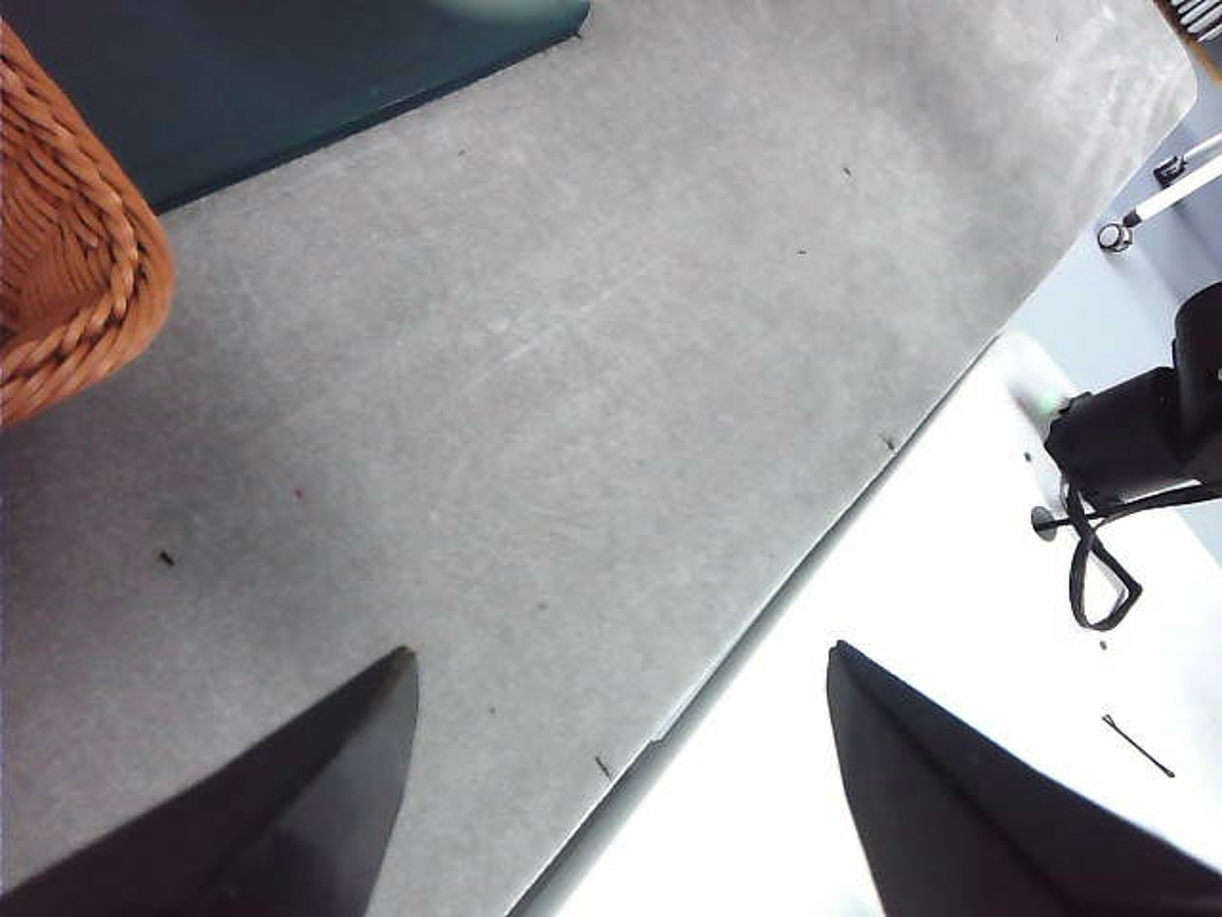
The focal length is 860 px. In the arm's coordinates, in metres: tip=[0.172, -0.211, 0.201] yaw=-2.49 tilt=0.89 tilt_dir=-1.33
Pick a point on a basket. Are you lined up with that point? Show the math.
Basket: pixel (86, 266)
Spot straight below the gripper: (377, 778)
Offset right in the picture: about -0.101 m
Offset up in the picture: about 0.118 m
Picture right, in the arm's axes = (cos(yaw), sin(yaw)) = (cos(-2.49), sin(-2.49)) = (-0.795, -0.606)
Picture up, in the arm's axes = (-sin(yaw), cos(yaw)) = (0.606, -0.795)
Move = offset right * picture right + offset up * picture up = -0.101 * (-0.795, -0.606) + 0.118 * (0.606, -0.795) = (0.152, -0.033) m
Goal = tip + move = (0.172, -0.211) + (0.152, -0.033) = (0.324, -0.244) m
Distance to move = sqrt(0.152^2 + (-0.033)^2) = 0.156 m
Lined up (within 0.02 m)? 0.156 >= 0.02, so no
